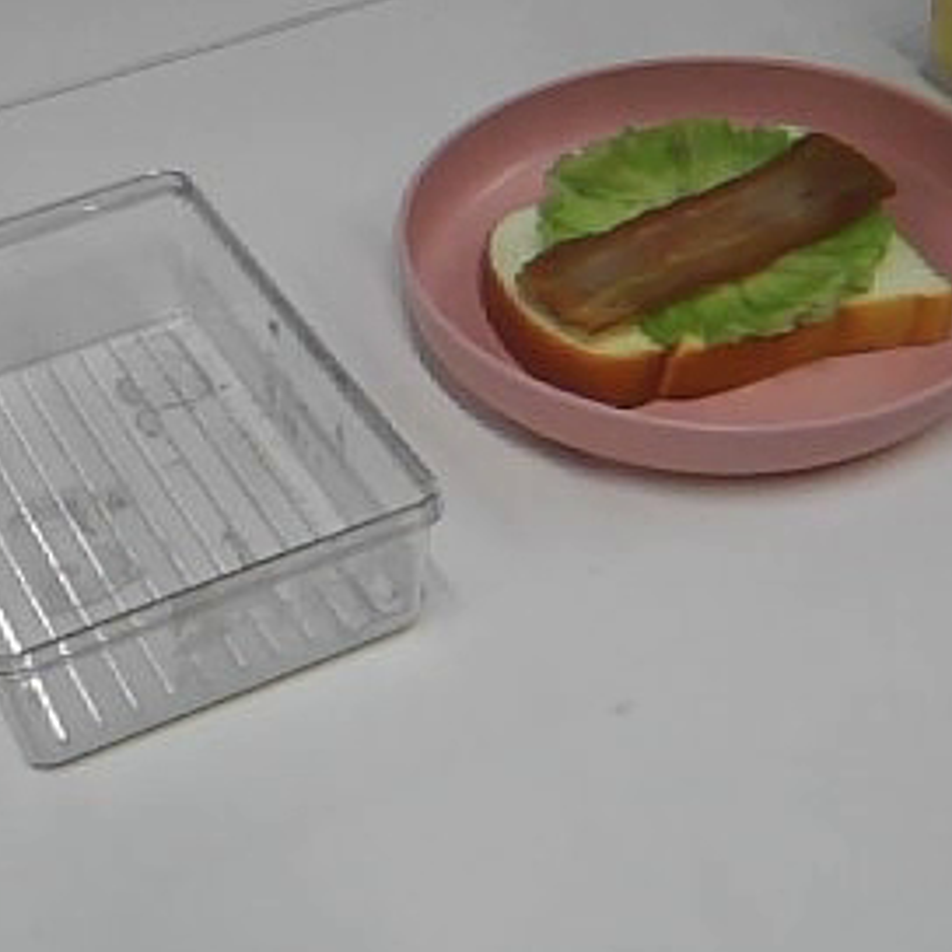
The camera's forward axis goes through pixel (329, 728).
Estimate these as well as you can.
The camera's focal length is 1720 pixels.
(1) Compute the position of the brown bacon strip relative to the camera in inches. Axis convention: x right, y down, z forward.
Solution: (3.5, -5.6, 21.6)
